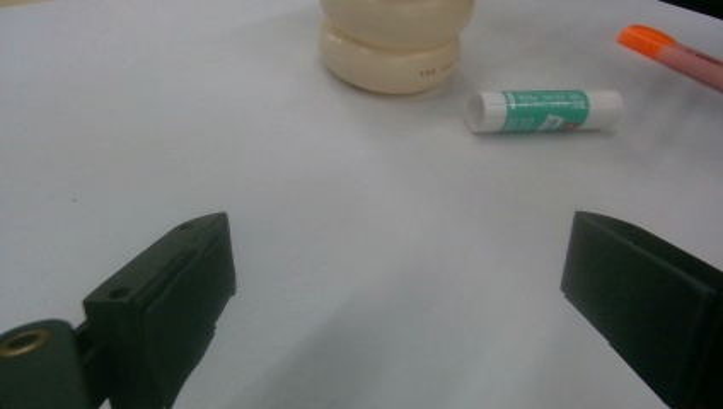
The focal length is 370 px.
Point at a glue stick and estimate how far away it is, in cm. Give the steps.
Position in the image: (546, 109)
Edge pixels: (467, 112), (621, 109)
Size in pixels = √((621 - 467)² + (112 - 109)²) = 154 px
Real size ≈ 9.8 cm
Distance from the camera = focal length · real size / size in pixels = 370 · 9.8 / 154 = 23.5 cm
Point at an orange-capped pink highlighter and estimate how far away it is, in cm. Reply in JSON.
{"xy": [674, 53], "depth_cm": 32.3}
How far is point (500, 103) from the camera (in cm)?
22.0
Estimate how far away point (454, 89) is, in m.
0.269
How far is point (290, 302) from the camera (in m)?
0.150
